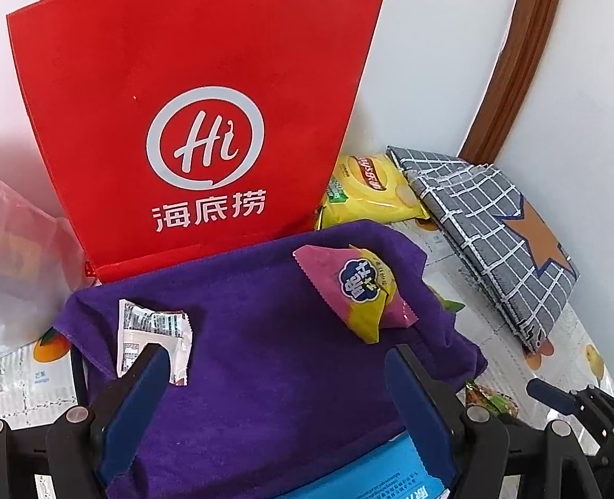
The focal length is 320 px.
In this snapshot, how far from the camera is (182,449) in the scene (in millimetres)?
201

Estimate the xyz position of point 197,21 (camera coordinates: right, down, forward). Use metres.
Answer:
(-0.056, -0.127, 0.137)

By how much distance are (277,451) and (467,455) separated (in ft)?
0.657

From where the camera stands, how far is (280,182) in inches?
10.42

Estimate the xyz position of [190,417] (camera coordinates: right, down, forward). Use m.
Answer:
(-0.091, 0.134, 0.220)

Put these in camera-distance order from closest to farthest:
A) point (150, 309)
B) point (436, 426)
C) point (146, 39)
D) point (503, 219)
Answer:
point (436, 426) → point (146, 39) → point (150, 309) → point (503, 219)

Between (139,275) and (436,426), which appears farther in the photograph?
(139,275)

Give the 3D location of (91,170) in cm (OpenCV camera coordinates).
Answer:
(-13.9, -5.4, 17.3)

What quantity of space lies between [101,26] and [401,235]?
351 mm

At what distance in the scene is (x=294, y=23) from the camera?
0.162 meters

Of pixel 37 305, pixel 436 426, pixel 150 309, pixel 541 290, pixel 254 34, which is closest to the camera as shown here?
pixel 436 426

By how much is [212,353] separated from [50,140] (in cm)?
21.1

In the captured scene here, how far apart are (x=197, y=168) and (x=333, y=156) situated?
0.115 meters

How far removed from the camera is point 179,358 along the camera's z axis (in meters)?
0.241

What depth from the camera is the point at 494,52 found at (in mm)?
439

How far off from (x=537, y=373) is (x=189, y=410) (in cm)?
39.5

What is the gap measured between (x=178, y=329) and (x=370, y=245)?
0.712ft

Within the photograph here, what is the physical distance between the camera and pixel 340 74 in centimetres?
20.5

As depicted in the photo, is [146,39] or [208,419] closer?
[146,39]

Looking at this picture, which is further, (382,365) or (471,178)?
(471,178)

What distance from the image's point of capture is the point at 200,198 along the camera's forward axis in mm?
240

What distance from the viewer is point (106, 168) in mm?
179

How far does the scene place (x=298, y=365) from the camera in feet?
0.887
